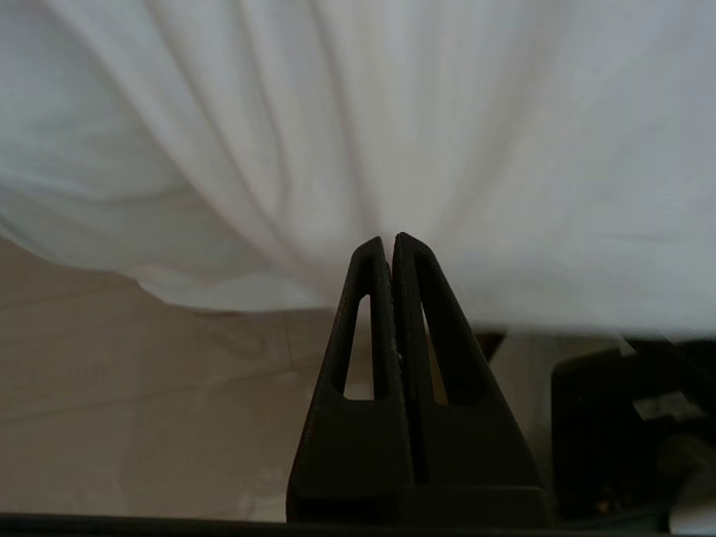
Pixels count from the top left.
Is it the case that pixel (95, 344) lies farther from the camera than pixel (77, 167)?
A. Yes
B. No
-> A. Yes
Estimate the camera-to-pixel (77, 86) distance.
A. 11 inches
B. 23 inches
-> A. 11 inches
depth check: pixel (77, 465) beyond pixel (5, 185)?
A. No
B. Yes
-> B. Yes
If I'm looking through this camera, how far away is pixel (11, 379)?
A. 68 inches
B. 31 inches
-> B. 31 inches
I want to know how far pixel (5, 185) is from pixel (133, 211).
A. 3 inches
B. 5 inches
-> A. 3 inches
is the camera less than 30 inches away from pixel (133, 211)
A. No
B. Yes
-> B. Yes
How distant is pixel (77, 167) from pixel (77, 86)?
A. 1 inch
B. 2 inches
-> B. 2 inches
